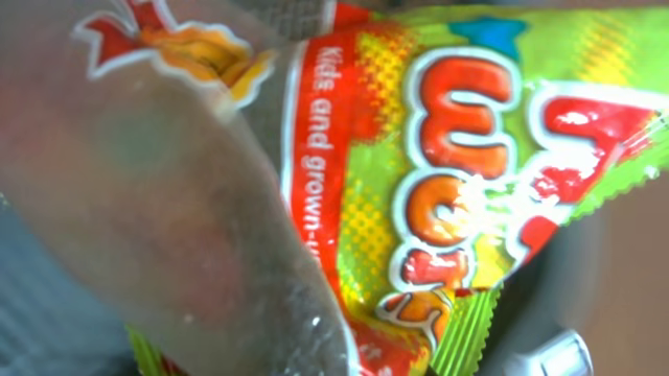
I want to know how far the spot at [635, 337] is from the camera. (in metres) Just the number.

0.585

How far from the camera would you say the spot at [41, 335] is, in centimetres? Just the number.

25.8

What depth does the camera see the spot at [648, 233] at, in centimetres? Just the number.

47.5

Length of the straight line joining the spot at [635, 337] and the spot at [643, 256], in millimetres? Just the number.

192

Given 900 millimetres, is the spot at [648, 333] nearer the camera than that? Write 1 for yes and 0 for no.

1

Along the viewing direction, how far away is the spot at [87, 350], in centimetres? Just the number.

27.5

